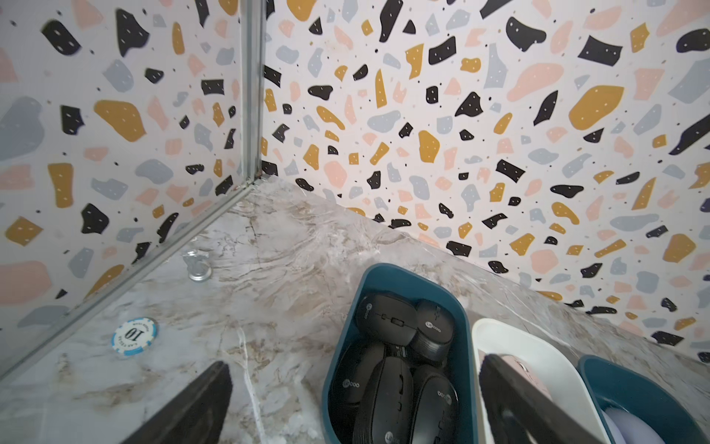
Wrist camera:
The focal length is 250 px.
Give me the depth of the spot at [556, 203]. Measure in millimetres.
~486 millimeters
How much distance separates the camera from the spot at [444, 185]? Measure in millimetres.
~527 millimeters
Can you see whether the spot at [71, 205] or the spot at [151, 158] is farther from the camera?
the spot at [151, 158]
